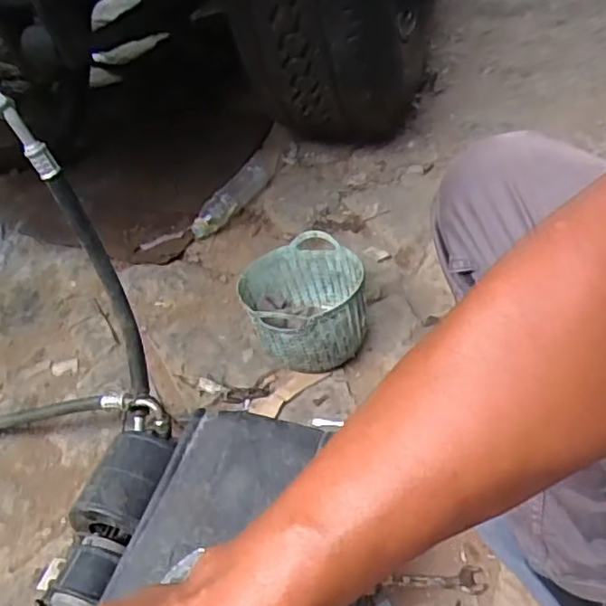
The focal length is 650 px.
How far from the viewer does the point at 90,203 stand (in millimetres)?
1234

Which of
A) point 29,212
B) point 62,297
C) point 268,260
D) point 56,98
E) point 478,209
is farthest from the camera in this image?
point 56,98

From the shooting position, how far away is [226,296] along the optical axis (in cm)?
110.8

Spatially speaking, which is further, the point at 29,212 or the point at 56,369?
the point at 29,212

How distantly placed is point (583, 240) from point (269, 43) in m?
0.883

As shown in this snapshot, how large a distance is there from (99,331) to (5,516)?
314 millimetres

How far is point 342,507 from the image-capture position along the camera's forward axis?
0.247 metres

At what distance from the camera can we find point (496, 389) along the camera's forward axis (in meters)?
0.237

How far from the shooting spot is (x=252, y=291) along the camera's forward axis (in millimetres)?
1026

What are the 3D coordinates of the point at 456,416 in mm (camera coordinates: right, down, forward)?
(57, 42, 241)

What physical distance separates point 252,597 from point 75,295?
98.1 centimetres

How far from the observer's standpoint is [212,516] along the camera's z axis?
62.0 cm

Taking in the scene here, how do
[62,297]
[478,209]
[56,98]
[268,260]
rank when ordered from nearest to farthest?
[478,209]
[268,260]
[62,297]
[56,98]

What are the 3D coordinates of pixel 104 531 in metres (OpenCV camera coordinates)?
(-0.212, 0.244, 0.690)

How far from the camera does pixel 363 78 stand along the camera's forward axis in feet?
3.570

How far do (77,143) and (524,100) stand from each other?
0.990 metres

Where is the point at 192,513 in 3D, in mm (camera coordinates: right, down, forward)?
(-108, 204, 628)

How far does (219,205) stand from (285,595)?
102.3 cm

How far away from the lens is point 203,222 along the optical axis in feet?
3.928

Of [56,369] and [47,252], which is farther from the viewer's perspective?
[47,252]

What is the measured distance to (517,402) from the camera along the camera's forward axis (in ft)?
0.771

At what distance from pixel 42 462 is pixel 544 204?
0.743 meters

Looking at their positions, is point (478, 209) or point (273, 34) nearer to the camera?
point (478, 209)
